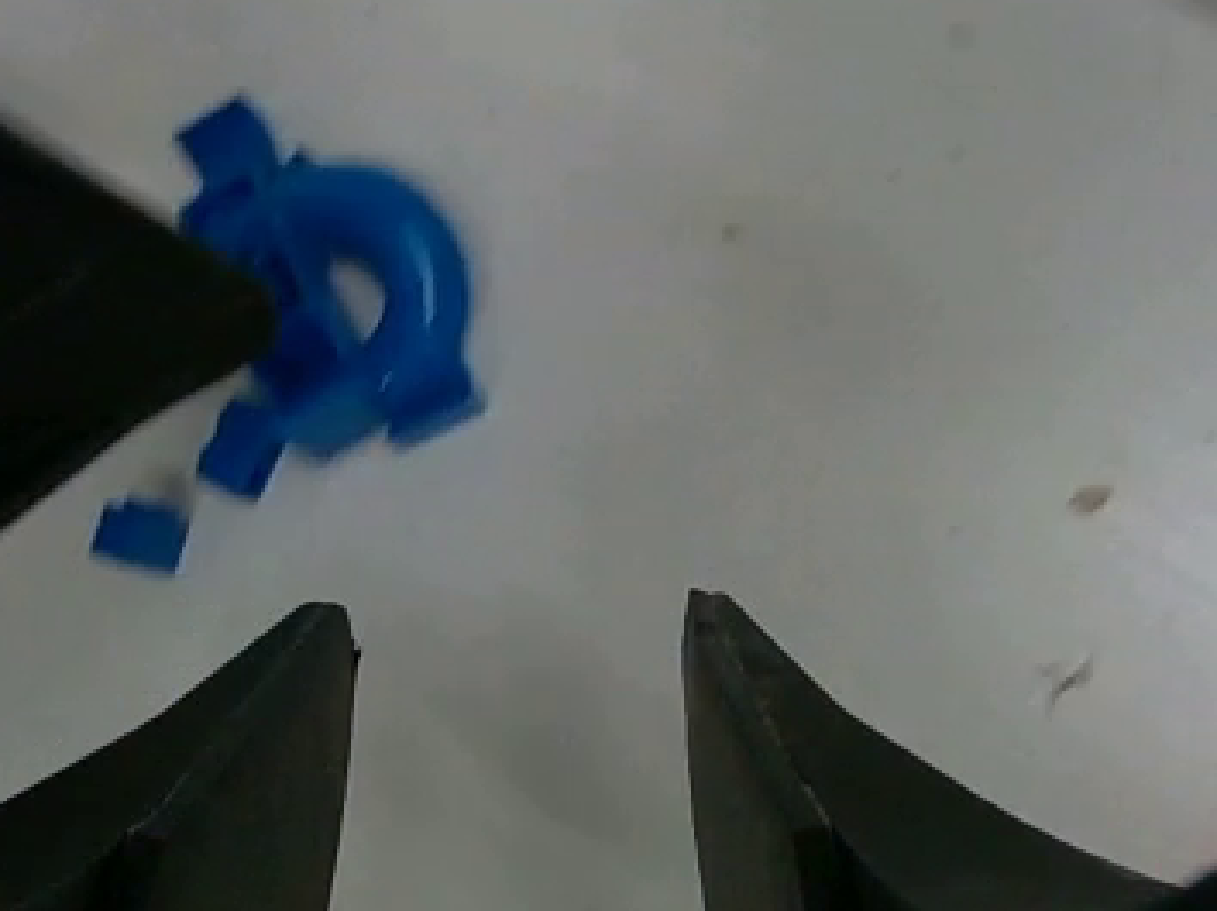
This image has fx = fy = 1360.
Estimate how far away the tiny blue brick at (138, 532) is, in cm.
22.4
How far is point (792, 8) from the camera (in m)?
0.23
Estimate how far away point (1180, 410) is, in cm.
20.1
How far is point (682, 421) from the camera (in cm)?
22.1
